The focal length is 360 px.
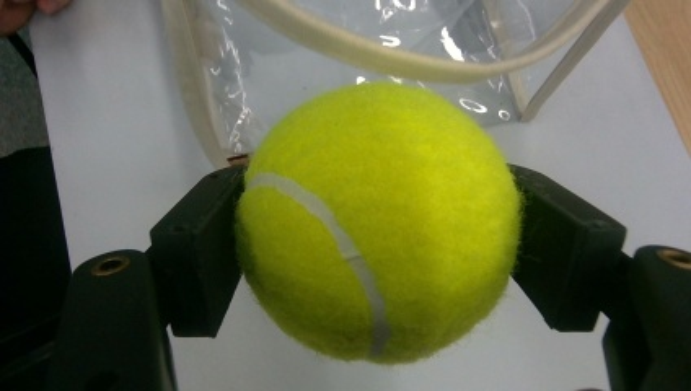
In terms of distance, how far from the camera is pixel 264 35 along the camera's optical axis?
0.307m

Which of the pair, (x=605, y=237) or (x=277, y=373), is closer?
(x=605, y=237)

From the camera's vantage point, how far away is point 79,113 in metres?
0.305

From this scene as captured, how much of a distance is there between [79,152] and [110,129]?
0.032 m

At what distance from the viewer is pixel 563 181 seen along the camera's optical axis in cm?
28.2

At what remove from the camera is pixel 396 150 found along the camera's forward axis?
0.239 ft

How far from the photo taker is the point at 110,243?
28.7cm

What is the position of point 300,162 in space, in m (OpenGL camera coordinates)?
(-0.010, 0.007, -0.077)

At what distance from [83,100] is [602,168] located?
439 millimetres

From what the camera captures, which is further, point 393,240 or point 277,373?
point 277,373

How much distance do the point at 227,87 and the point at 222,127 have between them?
35mm

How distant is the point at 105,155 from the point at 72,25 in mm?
129

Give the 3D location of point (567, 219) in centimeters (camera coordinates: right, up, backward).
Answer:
(4.7, -0.5, -7.4)

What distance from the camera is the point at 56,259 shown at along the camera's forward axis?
374mm

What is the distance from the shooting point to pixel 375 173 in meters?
0.071

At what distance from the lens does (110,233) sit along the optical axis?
11.36 inches

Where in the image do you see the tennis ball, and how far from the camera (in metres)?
(380,219), 0.069 metres

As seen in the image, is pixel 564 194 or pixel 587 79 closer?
pixel 564 194
